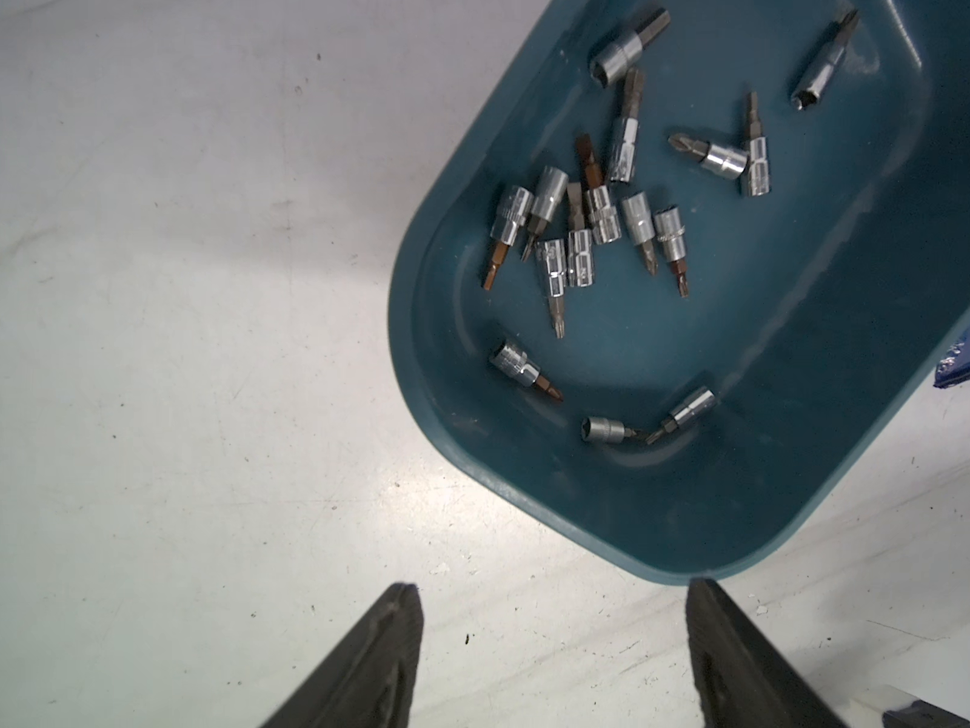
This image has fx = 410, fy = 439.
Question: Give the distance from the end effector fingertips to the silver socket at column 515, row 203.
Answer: 0.121 m

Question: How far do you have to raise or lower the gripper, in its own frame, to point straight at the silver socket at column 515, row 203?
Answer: up by 0.069 m

